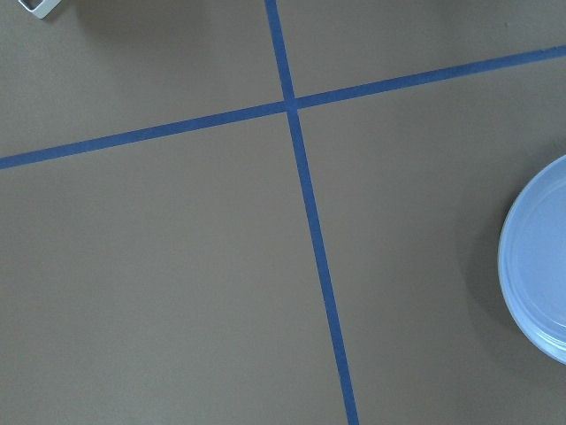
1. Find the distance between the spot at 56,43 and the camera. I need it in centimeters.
That's 36.6 cm.
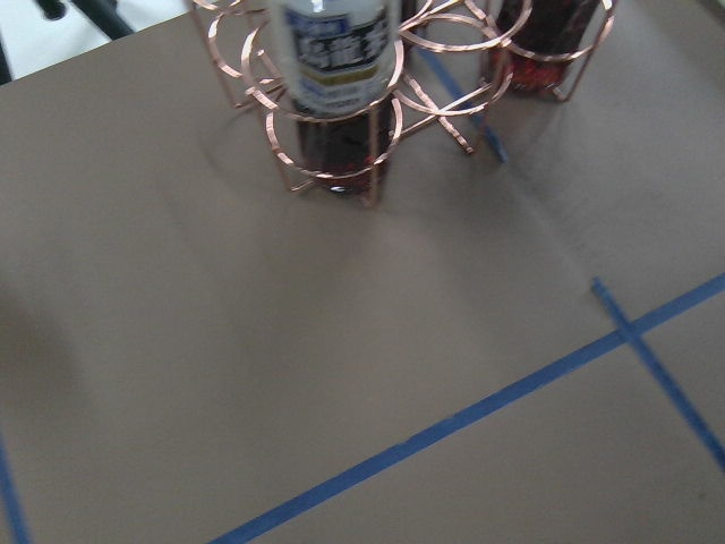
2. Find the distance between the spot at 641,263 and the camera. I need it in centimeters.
That's 35.7 cm.
